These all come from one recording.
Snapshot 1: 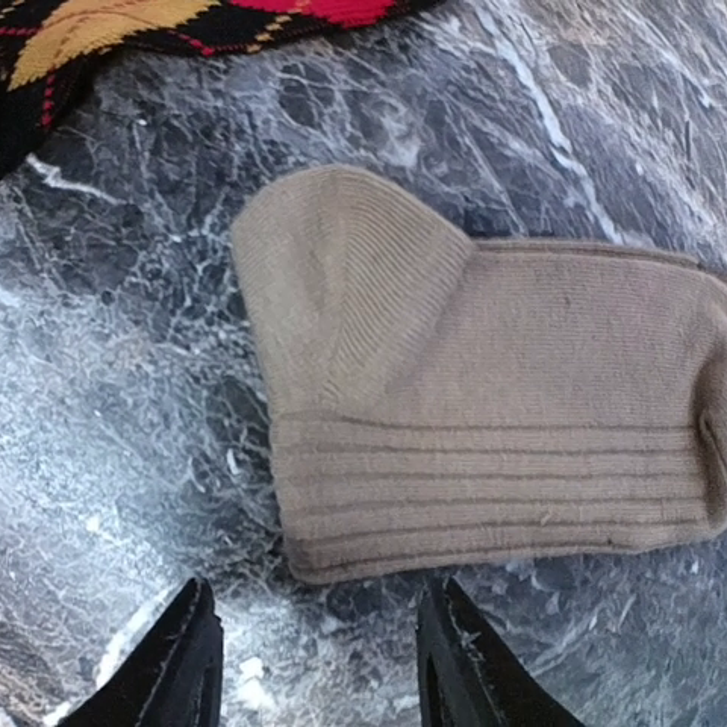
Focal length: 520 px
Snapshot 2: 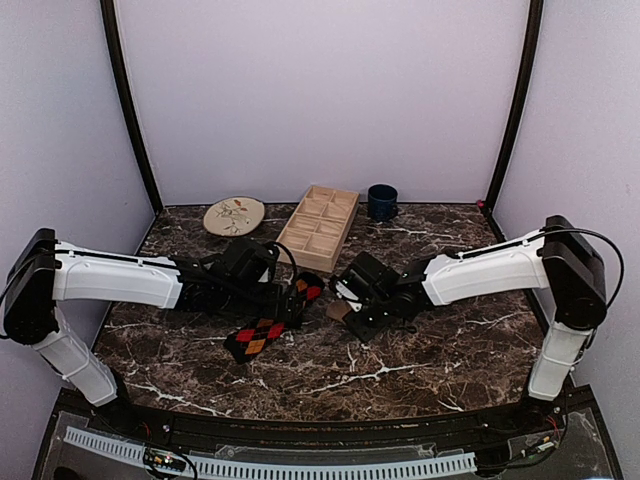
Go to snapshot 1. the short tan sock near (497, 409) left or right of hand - Right.
